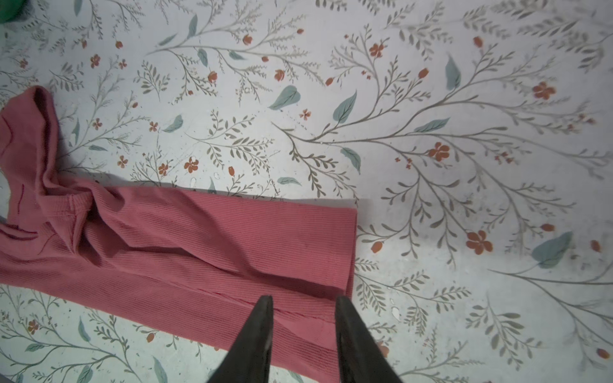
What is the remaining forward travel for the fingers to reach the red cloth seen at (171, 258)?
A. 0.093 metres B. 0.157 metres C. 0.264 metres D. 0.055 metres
A
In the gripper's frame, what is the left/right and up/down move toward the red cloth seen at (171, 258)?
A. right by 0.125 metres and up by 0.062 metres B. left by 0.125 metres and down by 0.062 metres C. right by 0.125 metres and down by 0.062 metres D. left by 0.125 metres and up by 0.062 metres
B
